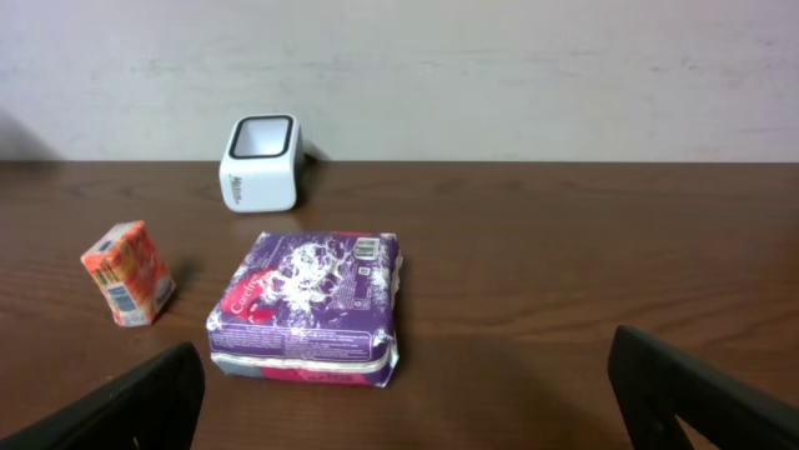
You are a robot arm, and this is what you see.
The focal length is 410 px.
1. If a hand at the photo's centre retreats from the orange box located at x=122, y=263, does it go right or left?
right
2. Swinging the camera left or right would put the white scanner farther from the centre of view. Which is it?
right
